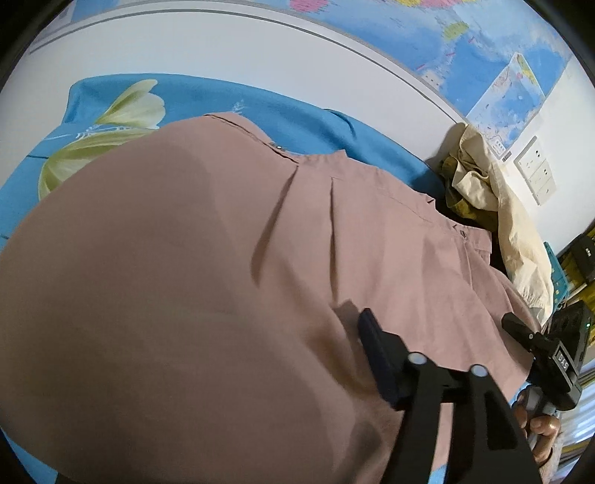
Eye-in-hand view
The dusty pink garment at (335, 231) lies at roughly 13.2 centimetres from the camera.
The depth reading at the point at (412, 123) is 26.3 centimetres.
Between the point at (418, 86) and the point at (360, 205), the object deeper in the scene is the point at (418, 86).
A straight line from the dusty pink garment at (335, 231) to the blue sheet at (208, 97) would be 23.6 centimetres long.
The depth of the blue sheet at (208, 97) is 21.7 centimetres.
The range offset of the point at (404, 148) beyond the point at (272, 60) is 9.8 centimetres.
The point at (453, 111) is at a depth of 23.5 centimetres.
